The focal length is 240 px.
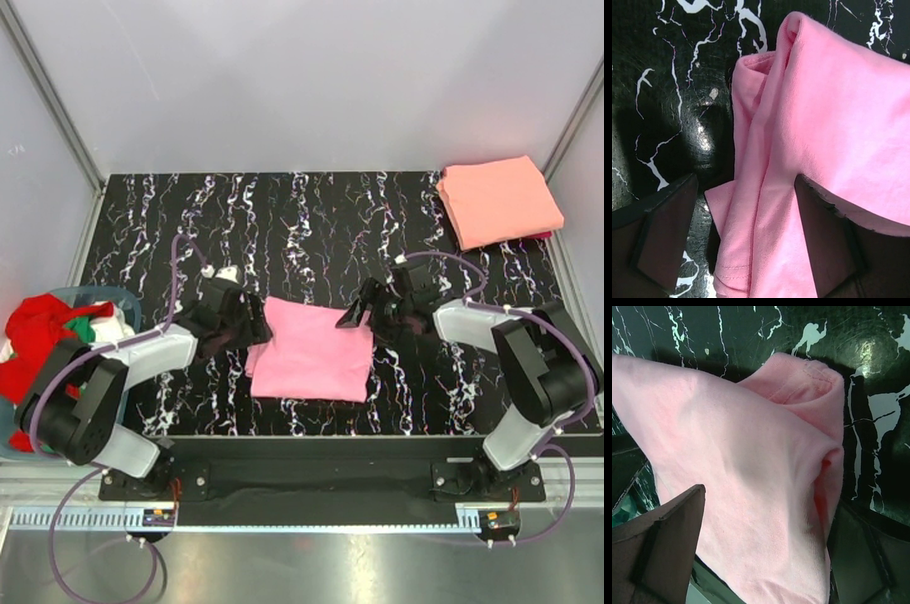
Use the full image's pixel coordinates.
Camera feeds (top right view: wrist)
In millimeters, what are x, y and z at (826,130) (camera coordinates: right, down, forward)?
(39, -11, 146)

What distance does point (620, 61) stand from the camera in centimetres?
12.0

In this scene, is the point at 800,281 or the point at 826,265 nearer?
the point at 826,265

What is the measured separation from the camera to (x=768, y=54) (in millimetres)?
145

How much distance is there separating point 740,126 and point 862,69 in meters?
0.081

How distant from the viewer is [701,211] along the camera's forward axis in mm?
157

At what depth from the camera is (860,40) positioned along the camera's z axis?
0.176 metres

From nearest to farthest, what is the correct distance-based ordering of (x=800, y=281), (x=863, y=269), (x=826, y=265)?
(x=863, y=269) < (x=826, y=265) < (x=800, y=281)

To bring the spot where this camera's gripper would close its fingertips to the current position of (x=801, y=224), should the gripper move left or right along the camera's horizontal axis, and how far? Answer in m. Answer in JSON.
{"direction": "right", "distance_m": 0.034}

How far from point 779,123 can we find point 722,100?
3.9cm

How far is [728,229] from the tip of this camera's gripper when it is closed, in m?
0.031

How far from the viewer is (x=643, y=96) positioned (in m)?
0.128

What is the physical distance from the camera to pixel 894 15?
0.598ft

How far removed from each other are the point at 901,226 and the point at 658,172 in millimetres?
123

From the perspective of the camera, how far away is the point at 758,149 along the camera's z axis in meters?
0.139

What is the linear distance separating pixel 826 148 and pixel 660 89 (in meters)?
0.102

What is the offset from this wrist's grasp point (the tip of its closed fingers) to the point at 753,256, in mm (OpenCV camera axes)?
(6, 47, 3)

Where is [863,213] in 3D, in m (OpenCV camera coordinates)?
(0.038, 0.024, 0.092)

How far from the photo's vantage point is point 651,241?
85 mm

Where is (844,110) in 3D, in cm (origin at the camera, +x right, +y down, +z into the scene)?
(5.1, -2.3, 15.0)

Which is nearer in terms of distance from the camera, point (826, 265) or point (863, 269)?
point (863, 269)

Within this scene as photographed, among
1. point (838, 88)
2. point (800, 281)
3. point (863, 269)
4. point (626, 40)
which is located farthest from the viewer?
point (800, 281)

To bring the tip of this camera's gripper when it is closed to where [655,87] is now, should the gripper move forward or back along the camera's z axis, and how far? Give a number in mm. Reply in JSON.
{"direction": "back", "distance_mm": 19}

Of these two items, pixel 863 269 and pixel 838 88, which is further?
pixel 838 88

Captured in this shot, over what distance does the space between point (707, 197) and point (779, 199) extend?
0.047 m

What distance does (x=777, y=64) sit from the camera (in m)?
0.133

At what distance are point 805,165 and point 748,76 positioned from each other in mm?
61
